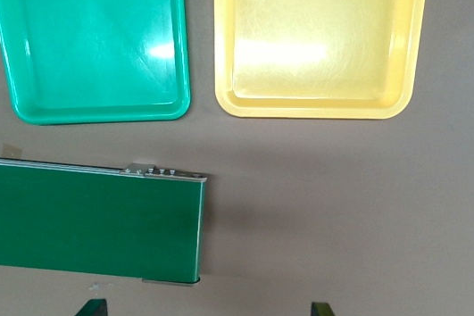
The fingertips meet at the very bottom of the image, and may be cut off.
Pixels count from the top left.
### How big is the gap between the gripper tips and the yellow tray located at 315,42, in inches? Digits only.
16.4

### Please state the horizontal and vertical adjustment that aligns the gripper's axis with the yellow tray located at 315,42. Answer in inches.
right: 4.9, then up: 8.6

